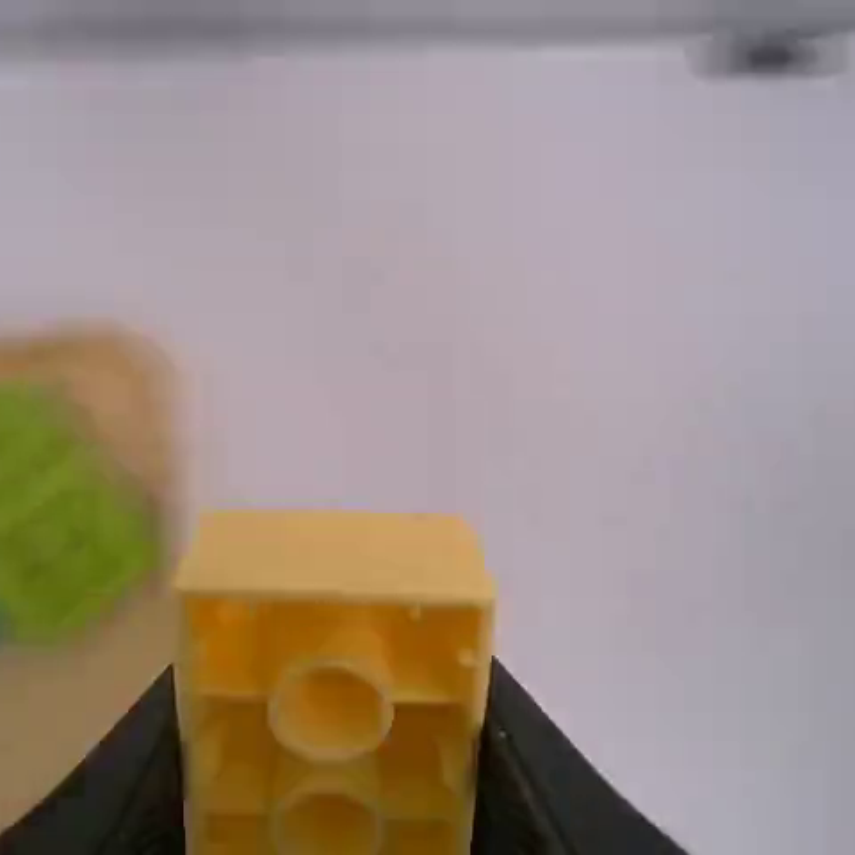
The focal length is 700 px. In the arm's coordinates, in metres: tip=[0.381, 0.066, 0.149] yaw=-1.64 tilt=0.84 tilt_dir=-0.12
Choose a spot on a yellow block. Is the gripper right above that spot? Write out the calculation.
Yellow block: at (335, 558)
Going straight down, the gripper lands at: (332, 686)
Error right in the picture: about -0.001 m
Error up in the picture: about 0.014 m
Picture right, in the arm's axes = (cos(yaw), sin(yaw)) = (cos(-1.64), sin(-1.64)) = (-0.069, -0.998)
Picture up, in the arm's axes = (-sin(yaw), cos(yaw)) = (0.998, -0.069)
Move = error right * picture right + error up * picture up = -0.001 * (-0.069, -0.998) + 0.014 * (0.998, -0.069) = (0.014, 0.000) m
Goal = tip + move = (0.381, 0.066) + (0.014, 0.000) = (0.395, 0.066) m
Length of the move = sqrt(0.014^2 + 0.000^2) = 0.014 m
Lined up (within 0.02 m)? 0.014 < 0.02, so yes
